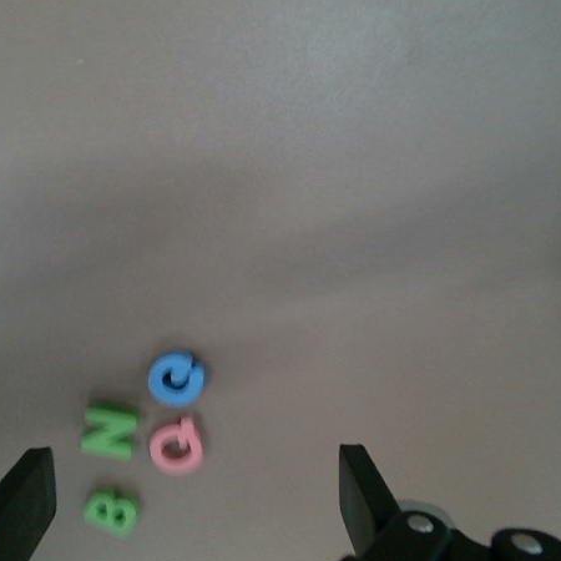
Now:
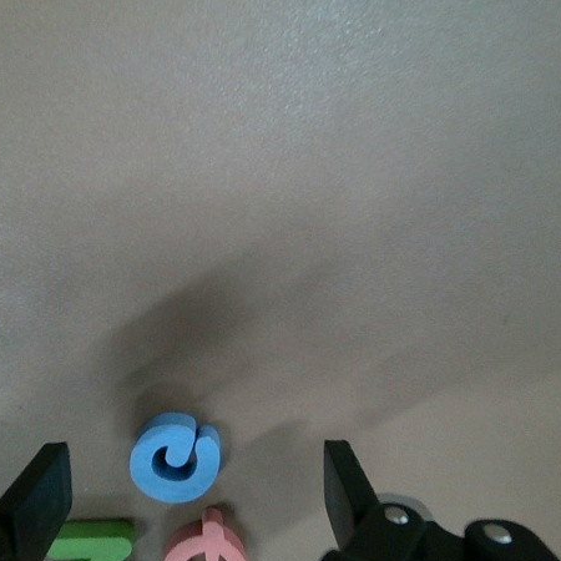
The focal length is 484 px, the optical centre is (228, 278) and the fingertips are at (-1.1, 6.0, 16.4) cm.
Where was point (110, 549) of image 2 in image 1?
[123, 420]
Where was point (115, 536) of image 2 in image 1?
[128, 413]
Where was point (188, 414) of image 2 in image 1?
[187, 353]
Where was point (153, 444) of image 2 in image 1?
[164, 365]
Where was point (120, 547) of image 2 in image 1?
[129, 421]
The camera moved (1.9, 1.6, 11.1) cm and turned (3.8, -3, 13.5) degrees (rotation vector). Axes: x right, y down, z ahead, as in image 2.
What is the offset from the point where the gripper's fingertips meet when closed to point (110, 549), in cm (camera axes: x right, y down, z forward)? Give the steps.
In image 1: (123, 420)
Lens distortion: small
Without the rotation = (123, 420) rotated by (-3.8, 3, -13.5) degrees = (187, 472)
Parallax in x = 187 − 110 = 77 px
Pixels from centre = 187 − 228 = -41 px
Depth = (focal length × move right − pixels from centre × move ahead) / parallax = (484 × 1.9 − (-41) × 11.1) / 77 = (919.6 − (-455.1)) / 77 = 1374.7 / 77 = 17.9 cm
Right of the camera = (x − centre x) × depth / focal length = (110 − 228) × 17.9 / 484 = -4.4 cm
Down from the camera = (y − centre y) × depth / focal length = (549 − 278) × 17.9 / 484 = 10.0 cm
From the fingertips = (right, down, depth) − fingertips = (-4.4, 10.0, 17.9) − (-1.1, 6.0, 16.4) = (-3.3, 4.0, 1.5) cm
If I closed now, would that point be between the fingertips? no
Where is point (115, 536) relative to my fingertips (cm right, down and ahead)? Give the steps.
In image 1: (128, 413)
Lens distortion: small
Without the rotation = (128, 413) rotated by (-3.8, 3, -13.5) degrees = (190, 464)
Parallax in x = 190 − 115 = 75 px
Pixels from centre = 190 − 228 = -38 px
Depth = (focal length × move right − pixels from centre × move ahead) / parallax = (484 × 1.9 − (-38) × 11.1) / 75 = (919.6 − (-421.8)) / 75 = 1341.4 / 75 = 17.9 cm
Right of the camera = (x − centre x) × depth / focal length = (115 − 228) × 17.9 / 484 = -4.2 cm
Down from the camera = (y − centre y) × depth / focal length = (536 − 278) × 17.9 / 484 = 9.5 cm
From the fingertips = (right, down, depth) − fingertips = (-4.2, 9.5, 17.9) − (-1.1, 6.0, 16.4) = (-3.1, 3.5, 1.5) cm
If I closed now, would that point be between the fingertips? no
